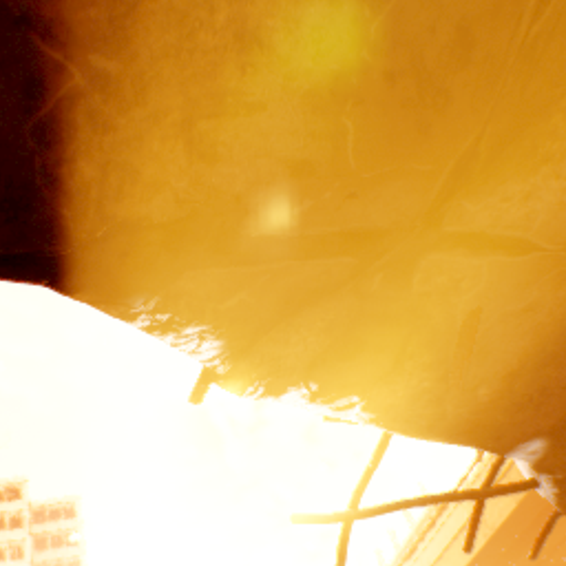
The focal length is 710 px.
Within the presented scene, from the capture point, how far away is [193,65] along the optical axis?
1.08m

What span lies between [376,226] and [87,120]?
602 millimetres

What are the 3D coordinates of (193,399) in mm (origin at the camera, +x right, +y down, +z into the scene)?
(-236, 304, 1808)

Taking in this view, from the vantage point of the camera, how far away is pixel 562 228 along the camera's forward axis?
1.50 meters

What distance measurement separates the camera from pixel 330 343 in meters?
1.65

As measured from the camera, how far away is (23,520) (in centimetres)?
6404

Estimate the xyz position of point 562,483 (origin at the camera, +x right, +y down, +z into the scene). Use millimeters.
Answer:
(985, 716, 2528)

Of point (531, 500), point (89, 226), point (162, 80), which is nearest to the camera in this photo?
point (162, 80)

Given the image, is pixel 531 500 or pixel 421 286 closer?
pixel 421 286

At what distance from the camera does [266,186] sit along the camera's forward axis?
1.26 meters

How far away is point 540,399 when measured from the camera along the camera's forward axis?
2.01 metres

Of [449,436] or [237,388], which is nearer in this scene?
[237,388]

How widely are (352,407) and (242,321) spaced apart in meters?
0.53

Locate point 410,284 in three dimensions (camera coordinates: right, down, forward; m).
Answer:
(0.27, 0.01, 1.55)

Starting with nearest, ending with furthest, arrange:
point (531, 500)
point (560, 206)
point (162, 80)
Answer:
1. point (162, 80)
2. point (560, 206)
3. point (531, 500)

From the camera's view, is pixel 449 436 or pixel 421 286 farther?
pixel 449 436

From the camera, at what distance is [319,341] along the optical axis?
164 cm

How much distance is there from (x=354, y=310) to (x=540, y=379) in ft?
2.18

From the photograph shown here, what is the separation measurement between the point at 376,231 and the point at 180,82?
0.51m

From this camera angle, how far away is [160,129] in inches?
44.7

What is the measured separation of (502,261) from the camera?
5.04 feet

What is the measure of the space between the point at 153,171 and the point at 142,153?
0.04 m

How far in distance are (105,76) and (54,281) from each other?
0.40m
